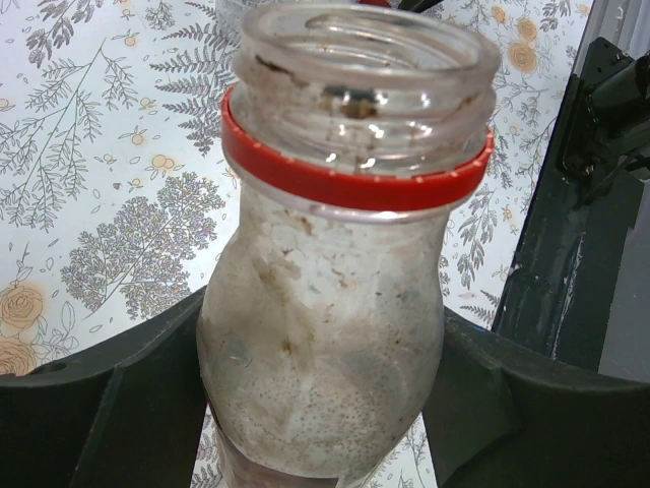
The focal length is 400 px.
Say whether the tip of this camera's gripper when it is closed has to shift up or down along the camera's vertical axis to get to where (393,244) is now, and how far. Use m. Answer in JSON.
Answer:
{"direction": "up", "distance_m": 0.019}

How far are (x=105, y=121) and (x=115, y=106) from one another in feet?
0.05

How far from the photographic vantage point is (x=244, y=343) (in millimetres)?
80

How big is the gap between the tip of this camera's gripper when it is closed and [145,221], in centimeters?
20.6

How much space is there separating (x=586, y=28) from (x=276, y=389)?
0.61 metres

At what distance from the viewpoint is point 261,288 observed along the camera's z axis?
7.5cm

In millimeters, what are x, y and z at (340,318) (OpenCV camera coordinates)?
(4, 13, 73)

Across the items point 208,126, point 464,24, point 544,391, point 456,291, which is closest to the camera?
point 544,391

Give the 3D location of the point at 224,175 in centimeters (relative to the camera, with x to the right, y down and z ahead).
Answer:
(-7.6, -5.9, 32.8)

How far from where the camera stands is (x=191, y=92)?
0.33m

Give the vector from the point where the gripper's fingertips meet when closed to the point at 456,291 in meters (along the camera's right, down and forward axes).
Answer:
(0.129, 0.022, 0.214)

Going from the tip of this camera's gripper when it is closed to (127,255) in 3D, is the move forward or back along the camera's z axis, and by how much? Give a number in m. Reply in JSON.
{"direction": "forward", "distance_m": 0.146}

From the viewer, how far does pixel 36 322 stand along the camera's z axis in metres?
0.27

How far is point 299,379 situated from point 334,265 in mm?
25

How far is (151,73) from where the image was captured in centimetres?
32.8

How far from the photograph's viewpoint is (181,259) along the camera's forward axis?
30.6 cm

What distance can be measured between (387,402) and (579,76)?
1.761 ft

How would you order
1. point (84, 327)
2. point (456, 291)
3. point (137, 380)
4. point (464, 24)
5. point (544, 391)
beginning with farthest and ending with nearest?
point (464, 24), point (456, 291), point (84, 327), point (137, 380), point (544, 391)

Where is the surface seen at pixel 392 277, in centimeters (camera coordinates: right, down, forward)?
(1.4, 0.5, 7.3)

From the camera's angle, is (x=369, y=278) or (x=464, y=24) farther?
(x=464, y=24)

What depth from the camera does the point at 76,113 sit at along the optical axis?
1.004ft

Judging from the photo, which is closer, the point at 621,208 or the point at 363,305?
the point at 363,305

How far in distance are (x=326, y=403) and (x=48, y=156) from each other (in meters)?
0.31

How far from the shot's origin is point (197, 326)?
108 mm

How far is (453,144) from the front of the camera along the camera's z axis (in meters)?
0.06

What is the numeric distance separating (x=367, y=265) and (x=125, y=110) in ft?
1.04

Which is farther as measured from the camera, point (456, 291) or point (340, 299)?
point (456, 291)
